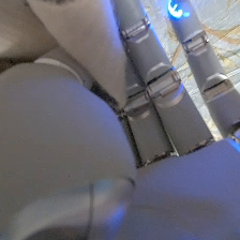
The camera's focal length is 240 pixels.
Q: Tell me the distance from the viewpoint to the spot at <233, 42>. Answer in centimetres. Answer in a sentence.
A: The camera is separated from the spot at <233, 42> by 38.5 centimeters.
Q: How long would a straight line from the spot at <155, 11> to the spot at <233, 42> be, in centimetres? Answer in a sentence.
A: Going straight from the spot at <155, 11> to the spot at <233, 42> covers 14.2 centimeters.
Q: how far is the spot at <239, 12> from the spot at <233, 31> in real life
Answer in centimetres. Answer in a sentence.
A: The spot at <239, 12> lies at a distance from the spot at <233, 31> of about 2.9 centimeters.
Q: What's the distance to the spot at <155, 11> from the camera position, in centimetres? Answer in a sentence.
A: The spot at <155, 11> sits 40.4 centimeters from the camera.
Q: Please tell me the depth of the spot at <233, 31> as seen from the camera. Answer in centimetres. Answer in a sentence.
A: The estimated depth of the spot at <233, 31> from the camera is 38.1 centimeters.
Q: Please tell me the depth of the spot at <239, 12> as seen from the camera. Answer in centimetres. Answer in a sentence.
A: From the lens, the spot at <239, 12> is about 37.1 centimeters away.
